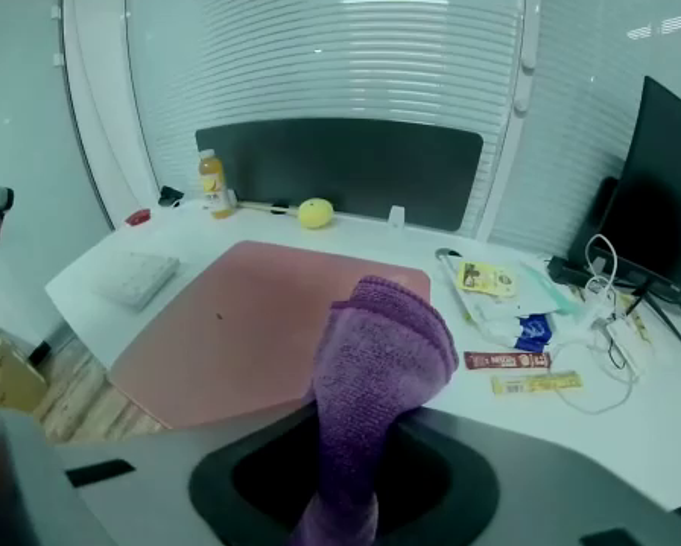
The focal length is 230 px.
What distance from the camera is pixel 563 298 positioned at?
0.984ft

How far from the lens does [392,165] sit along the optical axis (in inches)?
19.63

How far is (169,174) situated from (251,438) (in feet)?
3.546

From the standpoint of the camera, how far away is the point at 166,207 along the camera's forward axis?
772 mm

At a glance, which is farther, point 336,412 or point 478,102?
point 478,102

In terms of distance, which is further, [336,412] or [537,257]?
[537,257]

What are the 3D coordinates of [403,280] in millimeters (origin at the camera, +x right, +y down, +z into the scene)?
(115, 13, 411)

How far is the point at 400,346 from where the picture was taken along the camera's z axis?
0.091 meters

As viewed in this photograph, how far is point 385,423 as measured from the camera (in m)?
0.079

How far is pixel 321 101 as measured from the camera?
49.2 cm

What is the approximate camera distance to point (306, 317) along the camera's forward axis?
0.345m

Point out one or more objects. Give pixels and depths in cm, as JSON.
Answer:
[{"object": "purple cloth", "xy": [371, 393], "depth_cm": 8.4}]

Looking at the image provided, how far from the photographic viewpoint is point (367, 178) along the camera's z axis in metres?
0.540

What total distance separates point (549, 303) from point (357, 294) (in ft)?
1.235

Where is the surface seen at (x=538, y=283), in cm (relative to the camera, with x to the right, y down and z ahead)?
(34.7, 1.3, 32.6)

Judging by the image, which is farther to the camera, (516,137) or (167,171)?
(167,171)

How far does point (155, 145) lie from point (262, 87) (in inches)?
22.20

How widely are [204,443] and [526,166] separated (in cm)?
64.8
